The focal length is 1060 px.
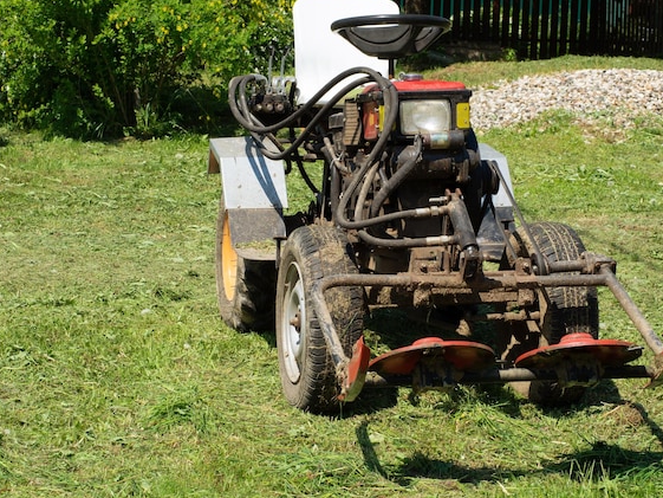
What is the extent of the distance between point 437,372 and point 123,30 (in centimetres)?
927

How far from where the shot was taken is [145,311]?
6.68 metres

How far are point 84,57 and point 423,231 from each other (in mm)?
8648

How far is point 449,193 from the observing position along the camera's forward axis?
4.92 metres

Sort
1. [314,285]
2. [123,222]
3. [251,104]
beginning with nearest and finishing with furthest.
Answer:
[314,285] → [251,104] → [123,222]

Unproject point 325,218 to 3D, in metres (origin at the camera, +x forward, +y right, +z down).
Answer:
(6.00, -0.03, -0.17)

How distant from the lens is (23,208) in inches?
381

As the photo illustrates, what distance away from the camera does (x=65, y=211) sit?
31.7 feet

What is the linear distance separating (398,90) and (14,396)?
2.36 m

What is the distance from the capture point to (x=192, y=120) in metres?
14.0

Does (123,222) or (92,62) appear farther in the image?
(92,62)

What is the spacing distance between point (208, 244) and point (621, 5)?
611 inches

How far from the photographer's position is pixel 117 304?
6816 mm

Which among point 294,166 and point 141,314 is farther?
point 294,166

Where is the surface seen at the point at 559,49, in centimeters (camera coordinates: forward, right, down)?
(2115, 455, -398)

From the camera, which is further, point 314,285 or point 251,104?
point 251,104

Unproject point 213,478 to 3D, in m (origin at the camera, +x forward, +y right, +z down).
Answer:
(4.26, -0.47, 0.92)

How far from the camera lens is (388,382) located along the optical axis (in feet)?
13.6

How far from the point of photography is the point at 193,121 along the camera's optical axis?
14.0m

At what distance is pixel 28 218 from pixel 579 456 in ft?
20.3

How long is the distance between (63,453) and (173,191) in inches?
245

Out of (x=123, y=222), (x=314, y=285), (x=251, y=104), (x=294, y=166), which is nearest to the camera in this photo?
(x=314, y=285)

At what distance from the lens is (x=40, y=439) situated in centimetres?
465
